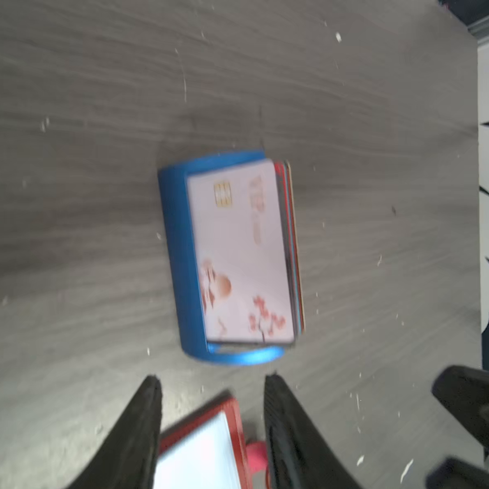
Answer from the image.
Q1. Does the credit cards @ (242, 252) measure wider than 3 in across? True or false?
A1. false

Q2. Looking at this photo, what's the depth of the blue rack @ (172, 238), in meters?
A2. 0.161 m

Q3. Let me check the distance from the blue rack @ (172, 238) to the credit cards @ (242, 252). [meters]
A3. 0.043 m

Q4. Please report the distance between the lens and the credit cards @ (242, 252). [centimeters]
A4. 14.3 cm

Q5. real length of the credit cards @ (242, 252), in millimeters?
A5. 88 mm

